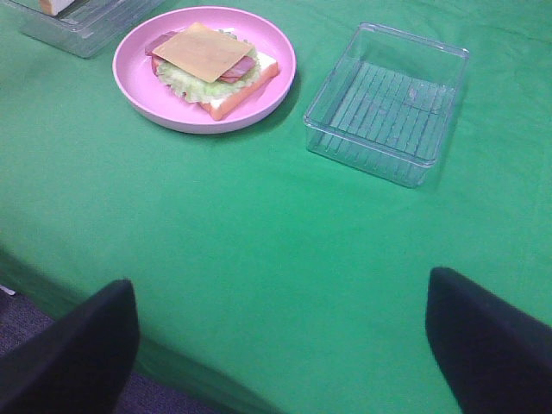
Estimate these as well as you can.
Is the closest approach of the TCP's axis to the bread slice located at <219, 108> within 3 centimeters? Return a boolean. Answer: False
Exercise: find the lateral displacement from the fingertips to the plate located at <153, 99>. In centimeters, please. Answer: About 13 centimeters left, I think.
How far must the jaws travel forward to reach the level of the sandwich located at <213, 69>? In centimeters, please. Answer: 39 centimeters ahead.
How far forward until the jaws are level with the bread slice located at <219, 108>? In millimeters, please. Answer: Close to 366 millimeters.
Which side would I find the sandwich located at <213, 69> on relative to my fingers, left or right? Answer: Should be left.
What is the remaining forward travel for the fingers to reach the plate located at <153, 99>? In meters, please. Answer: 0.39 meters from the fingertips.
